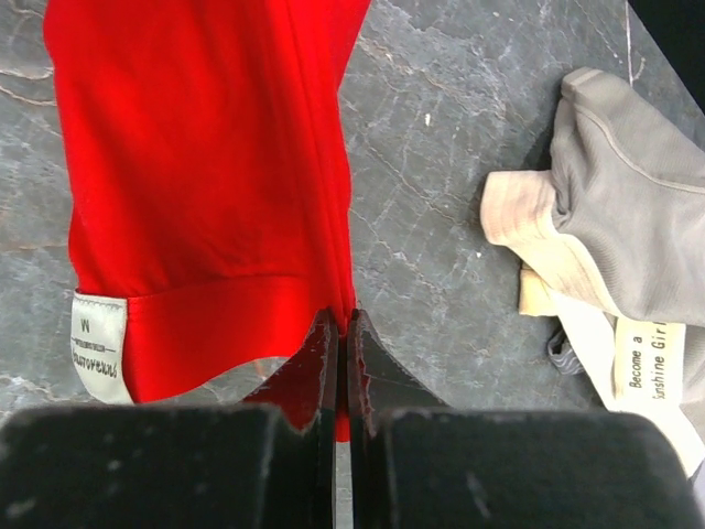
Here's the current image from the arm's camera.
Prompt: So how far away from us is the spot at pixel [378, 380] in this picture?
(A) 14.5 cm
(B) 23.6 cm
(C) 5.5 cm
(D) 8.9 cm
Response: D

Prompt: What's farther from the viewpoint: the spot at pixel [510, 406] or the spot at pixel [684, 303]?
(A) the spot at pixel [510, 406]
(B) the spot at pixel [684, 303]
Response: A

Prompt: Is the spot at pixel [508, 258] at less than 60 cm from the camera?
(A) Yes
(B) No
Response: A

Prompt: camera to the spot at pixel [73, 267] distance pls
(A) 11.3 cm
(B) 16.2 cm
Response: B

